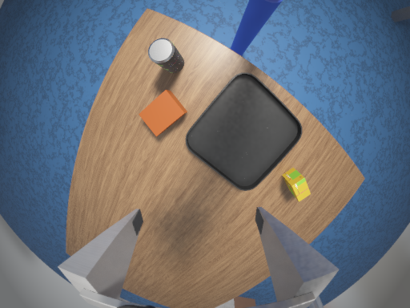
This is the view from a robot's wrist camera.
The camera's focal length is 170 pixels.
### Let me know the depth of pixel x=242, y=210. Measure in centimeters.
About 52.6 centimeters.

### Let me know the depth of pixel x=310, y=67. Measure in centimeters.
About 94.7 centimeters.

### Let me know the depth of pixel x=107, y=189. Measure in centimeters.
About 52.2 centimeters.

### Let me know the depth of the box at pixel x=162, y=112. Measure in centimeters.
About 38.9 centimeters.

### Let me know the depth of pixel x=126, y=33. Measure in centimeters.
About 91.9 centimeters.

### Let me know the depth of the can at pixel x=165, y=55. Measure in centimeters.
About 27.7 centimeters.

